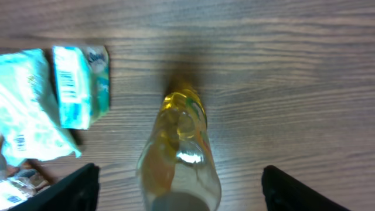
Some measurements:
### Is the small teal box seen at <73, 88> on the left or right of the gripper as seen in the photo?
It's left for the small teal box seen at <73, 88>.

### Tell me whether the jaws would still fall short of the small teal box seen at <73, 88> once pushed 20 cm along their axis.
no

